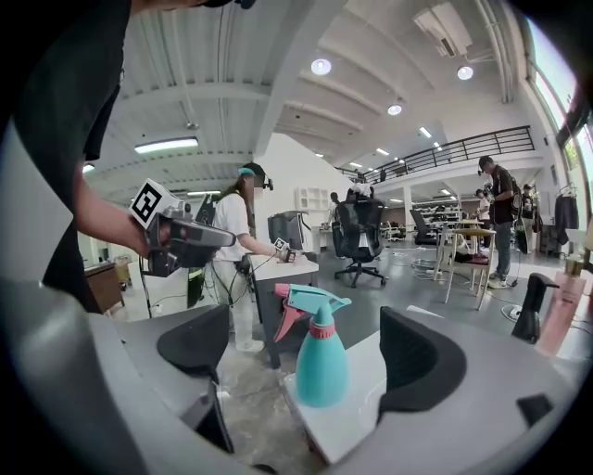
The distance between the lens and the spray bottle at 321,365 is 0.14 m.
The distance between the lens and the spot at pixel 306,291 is 0.16 m.
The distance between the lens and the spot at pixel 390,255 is 3.05 m.
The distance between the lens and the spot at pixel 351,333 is 0.89 m.
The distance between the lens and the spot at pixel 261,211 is 3.03 m.
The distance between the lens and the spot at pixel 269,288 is 0.82 m.
